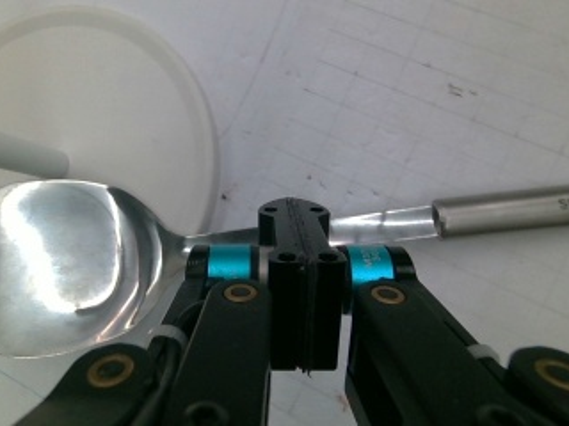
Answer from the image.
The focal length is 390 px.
Prompt: Could you estimate how far the metal spatula seen at (x=66, y=261) is from the camera? I need it in cm.
Response: Approximately 19.4cm.

Prompt: camera to the point at (x=539, y=315) distance pls
I need it in cm.
Response: 21.8cm from the camera.

Prompt: Quick one: depth of the point at (x=153, y=52)? I need it in cm.
Response: The camera is 23.1cm from the point at (x=153, y=52).

Prompt: How far does the point at (x=114, y=84) lie from the point of view of this shot? I need it in cm.
Response: It's roughly 23.2cm from the lens.

Prompt: What distance separates the point at (x=361, y=110) from the camera? I need it in cm.
Response: Somewhere near 23.0cm.

Prompt: Distance of the point at (x=317, y=331) from camera < 5cm? (yes/no)
Response: no

Prompt: Give me the range from the camera to the point at (x=114, y=25). I need it in cm.
Response: I'd estimate 23.3cm.

Prompt: The point at (x=543, y=224) is how far from the camera? I need it in cm.
Response: Estimated at 20.3cm.

